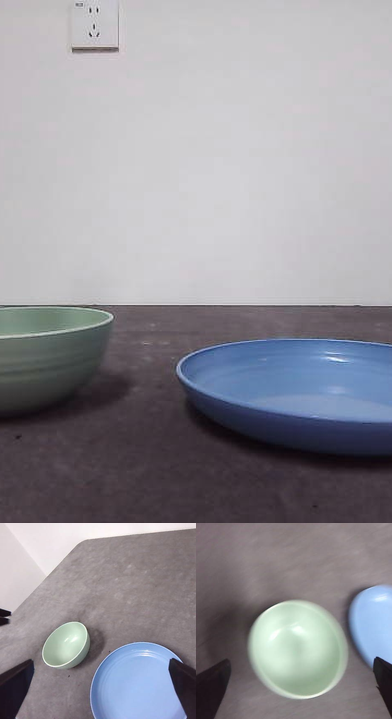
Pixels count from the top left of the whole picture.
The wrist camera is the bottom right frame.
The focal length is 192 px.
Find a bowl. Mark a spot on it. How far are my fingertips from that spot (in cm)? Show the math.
Where the fingertips would meet: pixel (304, 663), depth ≈ 12.3 cm
Bowl: pixel (298, 649), depth ≈ 32.0 cm
Forward = object depth - fingertip depth = 32.0 - 12.3 = 19.7 cm
Right of the fingertips ≈ -0.8 cm
Down from the fingertips ≈ 2.3 cm
Distance = √(forward² + right² + down²) = √(19.7² + (-0.8)² + 2.3²) = 19.8 cm
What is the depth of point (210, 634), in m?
0.288
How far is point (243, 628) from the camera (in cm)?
30.7
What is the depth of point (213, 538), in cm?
35.1
